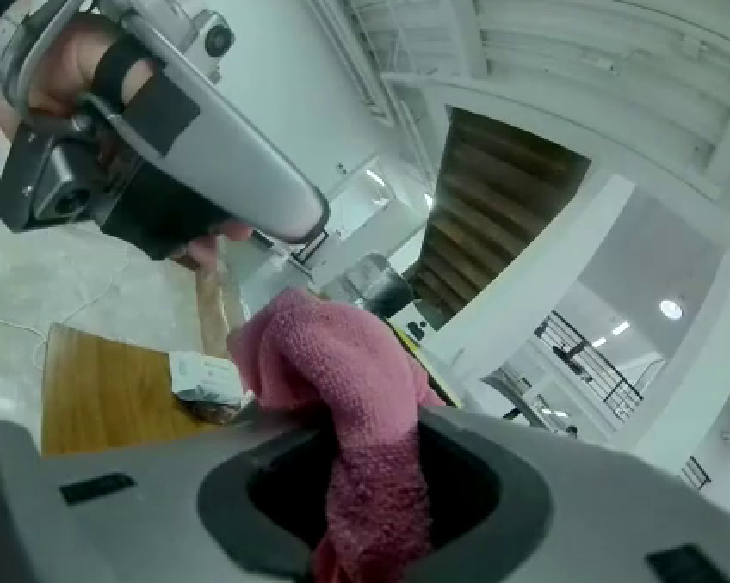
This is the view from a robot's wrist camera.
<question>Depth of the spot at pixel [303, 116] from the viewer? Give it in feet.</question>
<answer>9 ft.</answer>
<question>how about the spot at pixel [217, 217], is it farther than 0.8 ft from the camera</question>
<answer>Nope.</answer>
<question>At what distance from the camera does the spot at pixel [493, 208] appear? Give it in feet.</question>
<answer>7 ft.</answer>
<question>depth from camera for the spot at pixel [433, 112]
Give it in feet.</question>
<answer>7 ft.</answer>
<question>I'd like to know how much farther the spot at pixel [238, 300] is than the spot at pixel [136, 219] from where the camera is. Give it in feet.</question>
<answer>6 ft.</answer>
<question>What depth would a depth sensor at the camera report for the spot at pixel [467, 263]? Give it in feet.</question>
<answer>9 ft.</answer>
